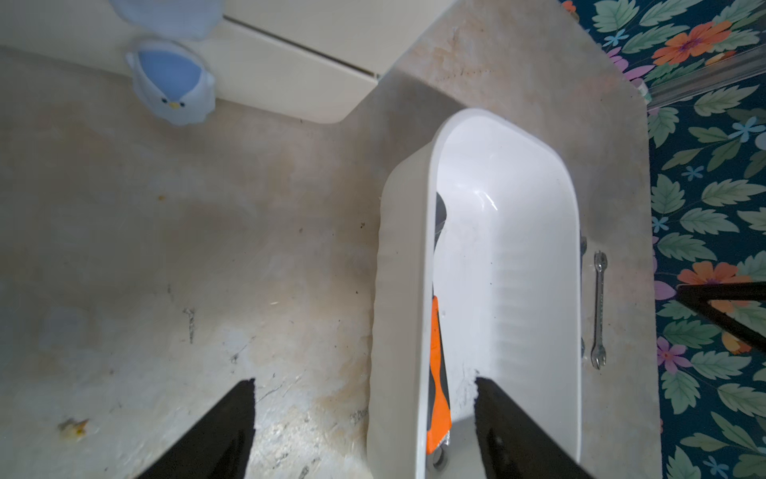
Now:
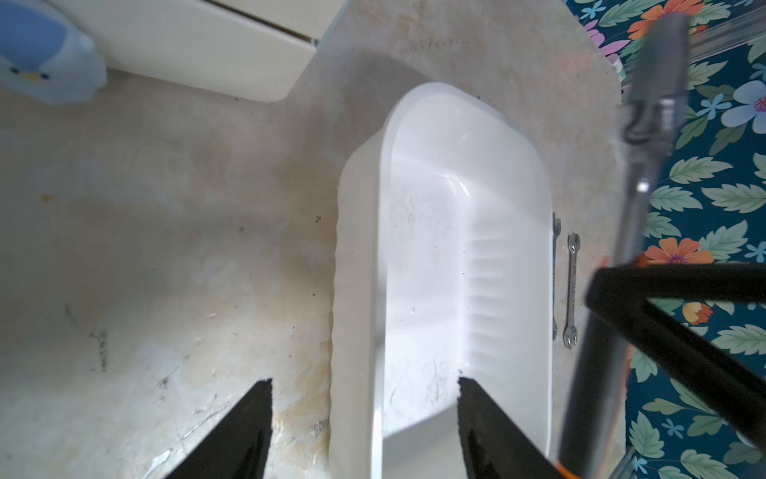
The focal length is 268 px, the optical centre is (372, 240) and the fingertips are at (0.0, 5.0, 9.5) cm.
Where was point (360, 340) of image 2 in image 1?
[405, 333]
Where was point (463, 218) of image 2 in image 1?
[491, 230]
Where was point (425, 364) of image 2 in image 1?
[454, 368]
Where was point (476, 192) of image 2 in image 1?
[504, 207]
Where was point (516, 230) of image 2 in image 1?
[542, 245]
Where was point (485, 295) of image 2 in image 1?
[512, 305]
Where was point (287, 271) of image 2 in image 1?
[335, 269]
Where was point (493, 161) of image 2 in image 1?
[522, 178]
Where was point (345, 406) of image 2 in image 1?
[387, 396]
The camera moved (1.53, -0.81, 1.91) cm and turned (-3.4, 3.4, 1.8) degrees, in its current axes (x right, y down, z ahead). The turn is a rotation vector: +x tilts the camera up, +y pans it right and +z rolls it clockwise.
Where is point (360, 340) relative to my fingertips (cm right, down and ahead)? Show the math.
Match in image 1: (405, 333)
Lens distortion: small
With the camera's turn undone = (405, 333) rotated by (3.4, -3.4, -1.8) degrees = (391, 314)
Shift in x = 391 − 360 = 31 px
Pixels from centre = 391 − 372 = 19 px
Depth = (focal length × move right − pixels from centre × move ahead) / shift = (268 × 1.53 − 19 × 1.91) / 31 = (410.04 − 36.29) / 31 = 373.75 / 31 = 12.1 cm
Right of the camera ≈ -0.5 cm
Down from the camera ≈ 4.2 cm
From the fingertips = (right, down, depth) − fingertips = (-0.5, 4.2, 12.1) − (0.0, 5.0, 9.5) = (-0.5, -0.8, 2.6) cm
Between the fingers? no
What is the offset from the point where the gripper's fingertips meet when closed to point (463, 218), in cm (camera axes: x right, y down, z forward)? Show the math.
Match in image 1: (491, 230)
Lens distortion: small
With the camera's turn undone = (491, 230) rotated by (3.4, -3.4, -1.8) degrees = (472, 211)
Shift in x = 472 − 463 = 9 px, too small to triangulate
Depth ≈ 23.0 cm
Right of the camera = (x − centre x) × depth / focal length = (463 − 372) × 23.0 / 268 = 7.8 cm
Down from the camera = (y − centre y) × depth / focal length = (218 − 240) × 23.0 / 268 = -1.9 cm
From the fingertips = (right, down, depth) − fingertips = (7.8, -1.9, 23.0) − (0.0, 5.0, 9.5) = (7.8, -6.9, 13.5) cm
Between the fingers? no
